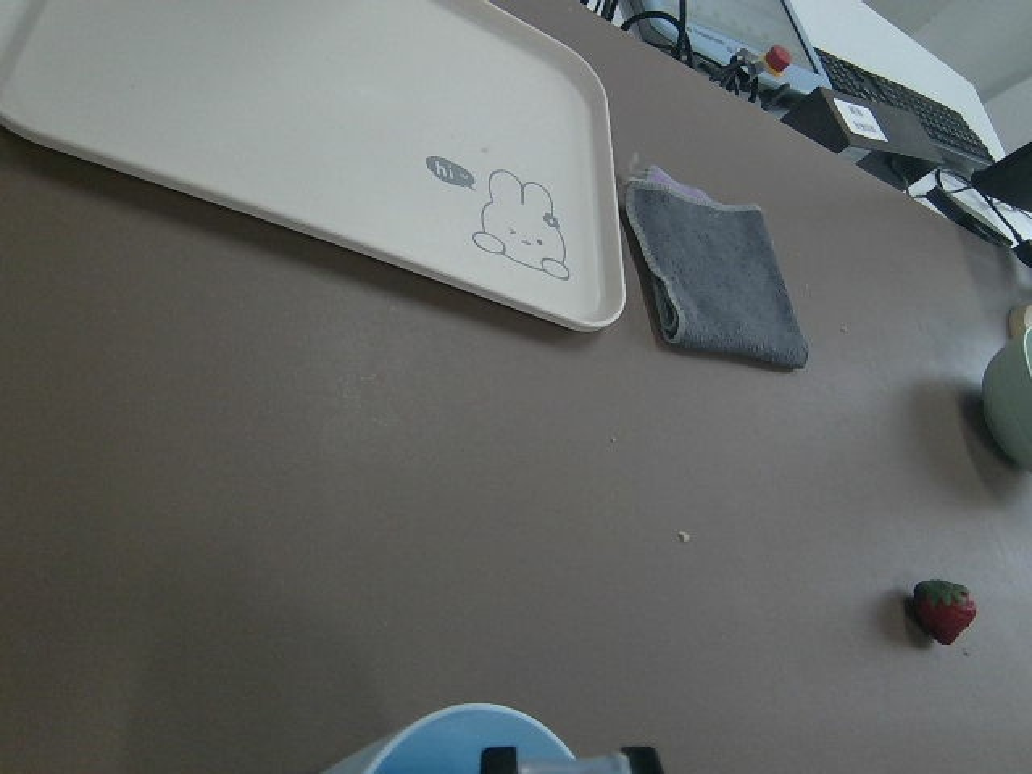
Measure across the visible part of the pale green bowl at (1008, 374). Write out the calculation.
Real size ≈ 8.7 cm
Edge pixels: (1007, 344), (1007, 453)
Apparent size = 453 - 344 = 109 px
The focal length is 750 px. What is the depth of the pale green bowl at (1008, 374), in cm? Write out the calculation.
Depth = focal length * real size / apparent size = 750 * 8.7 / 109 = 59.9 cm
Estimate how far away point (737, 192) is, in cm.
55.1
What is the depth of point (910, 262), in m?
0.662
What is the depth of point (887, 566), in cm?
45.0
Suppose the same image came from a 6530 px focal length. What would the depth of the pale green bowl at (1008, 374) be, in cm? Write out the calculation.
Depth = focal length * real size / apparent size = 6530 * 8.7 / 109 = 521.2 cm
